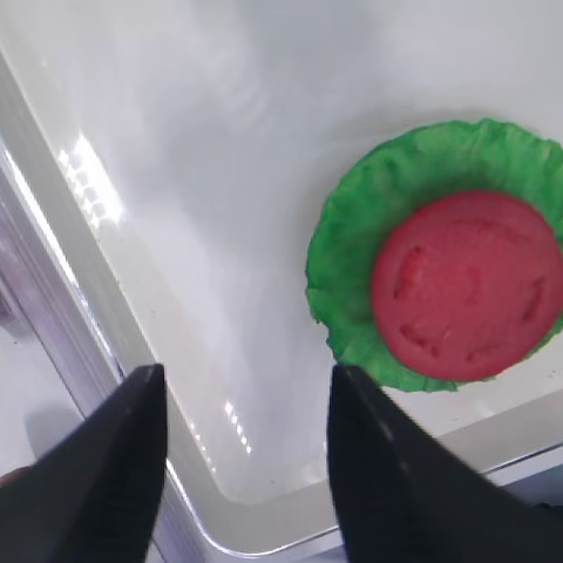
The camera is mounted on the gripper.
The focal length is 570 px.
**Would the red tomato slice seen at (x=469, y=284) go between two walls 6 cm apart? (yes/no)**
No

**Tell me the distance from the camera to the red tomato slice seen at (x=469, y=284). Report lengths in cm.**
23.2 cm, roughly.

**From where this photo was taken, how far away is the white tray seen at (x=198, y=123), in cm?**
Looks like 23.7 cm.

